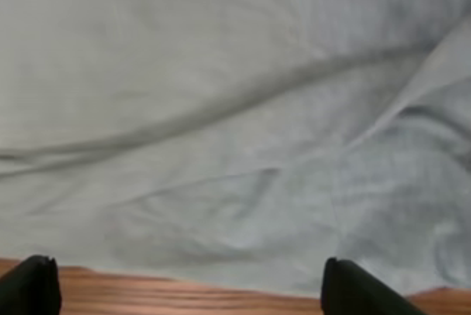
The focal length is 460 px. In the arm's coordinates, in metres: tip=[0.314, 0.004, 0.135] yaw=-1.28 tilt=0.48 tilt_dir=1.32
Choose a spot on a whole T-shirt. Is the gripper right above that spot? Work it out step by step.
Whole T-shirt: pixel (136, 65)
Spot straight below the gripper: (313, 133)
Gap right in the image ≈ -0.105 m
Gap up in the image ≈ 0.029 m
Image right, in the arm's axes = (cos(yaw), sin(yaw)) = (cos(-1.28), sin(-1.28)) = (0.287, -0.958)
Image up, in the arm's axes = (-sin(yaw), cos(yaw)) = (0.958, 0.287)
Move = gap right × image right + gap up × image up = -0.105 × (0.287, -0.958) + 0.029 × (0.958, 0.287) = (-0.002, 0.109) m
Target = tip + move = (0.314, 0.004) + (-0.002, 0.109) = (0.312, 0.113) m
Distance to move = √((-0.002)² + 0.109²) = 0.109 m
Lined up (within 0.02 m)? 0.109 ≥ 0.02, so no
